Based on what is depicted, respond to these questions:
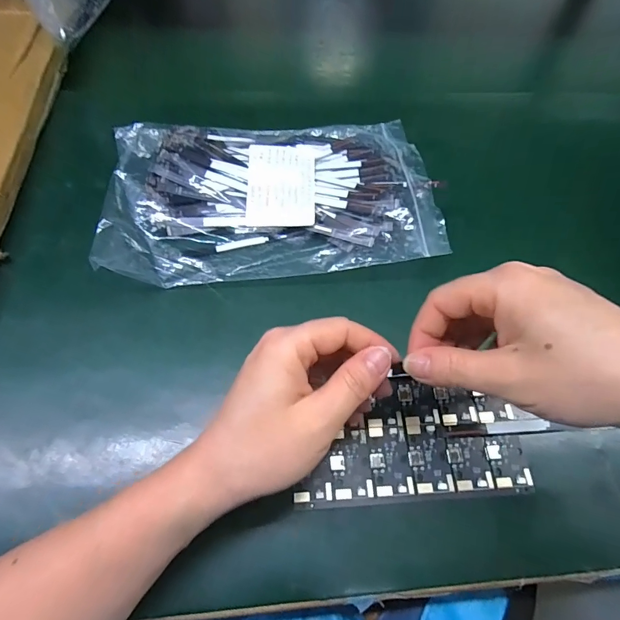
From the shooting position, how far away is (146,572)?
148 mm

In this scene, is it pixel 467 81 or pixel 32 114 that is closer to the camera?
pixel 32 114

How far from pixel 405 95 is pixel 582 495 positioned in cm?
264.8

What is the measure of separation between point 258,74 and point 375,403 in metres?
2.46

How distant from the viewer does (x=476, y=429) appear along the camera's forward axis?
0.22 meters

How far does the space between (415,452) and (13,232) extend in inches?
12.06

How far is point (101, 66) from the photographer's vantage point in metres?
0.38

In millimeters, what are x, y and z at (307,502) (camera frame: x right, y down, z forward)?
(-1, 101, 200)

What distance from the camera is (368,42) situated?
221.1cm

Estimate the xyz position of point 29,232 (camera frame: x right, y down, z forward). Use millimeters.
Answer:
(-198, -55, 268)

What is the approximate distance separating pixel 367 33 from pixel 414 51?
0.29 m

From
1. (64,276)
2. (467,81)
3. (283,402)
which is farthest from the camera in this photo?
(467,81)

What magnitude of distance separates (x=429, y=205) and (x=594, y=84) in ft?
5.00

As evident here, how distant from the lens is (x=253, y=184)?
0.28 metres

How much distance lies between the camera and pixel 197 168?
0.946ft

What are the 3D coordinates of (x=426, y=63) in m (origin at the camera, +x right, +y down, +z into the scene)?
(0.684, -1.447, 2.237)

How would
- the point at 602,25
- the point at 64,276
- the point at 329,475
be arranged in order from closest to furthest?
the point at 329,475 < the point at 64,276 < the point at 602,25

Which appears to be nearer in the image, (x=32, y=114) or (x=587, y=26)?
(x=32, y=114)

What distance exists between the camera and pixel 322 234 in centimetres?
27.0

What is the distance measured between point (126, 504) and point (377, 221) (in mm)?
214

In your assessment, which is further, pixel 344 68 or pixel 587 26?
pixel 344 68

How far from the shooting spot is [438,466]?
0.694 feet

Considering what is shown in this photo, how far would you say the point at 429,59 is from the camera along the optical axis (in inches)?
87.25
